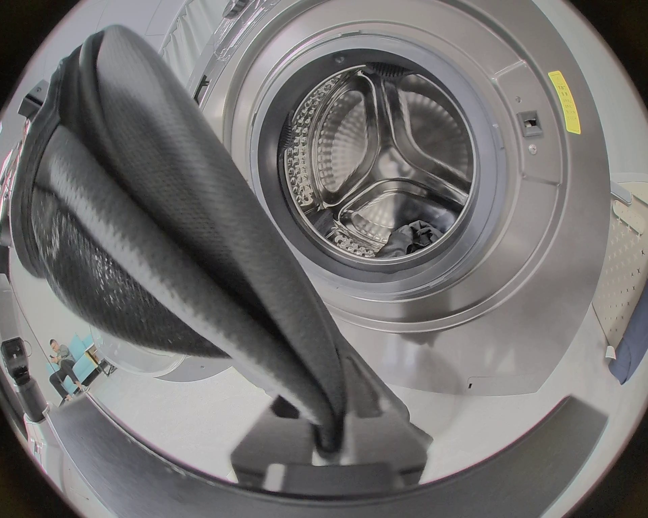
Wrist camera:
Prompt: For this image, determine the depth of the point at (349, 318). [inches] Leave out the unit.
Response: 12.0

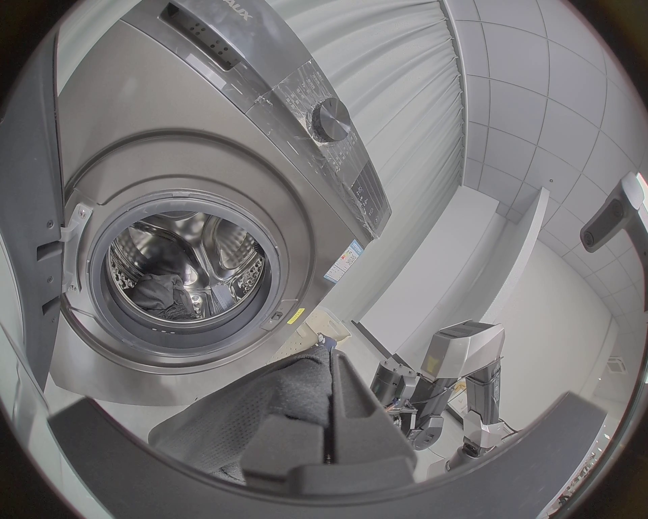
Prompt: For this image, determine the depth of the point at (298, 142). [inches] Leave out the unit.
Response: 7.7

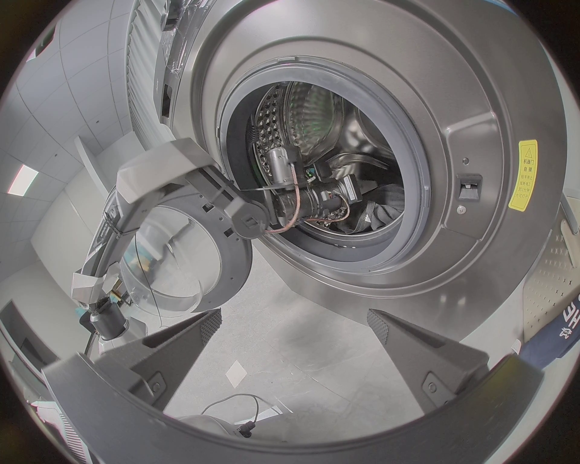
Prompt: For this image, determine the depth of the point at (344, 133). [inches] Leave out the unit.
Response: 14.0

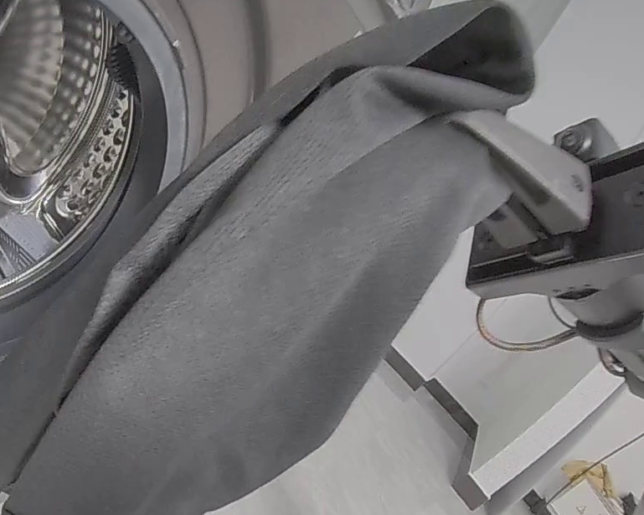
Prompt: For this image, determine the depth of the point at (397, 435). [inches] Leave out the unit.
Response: 70.5

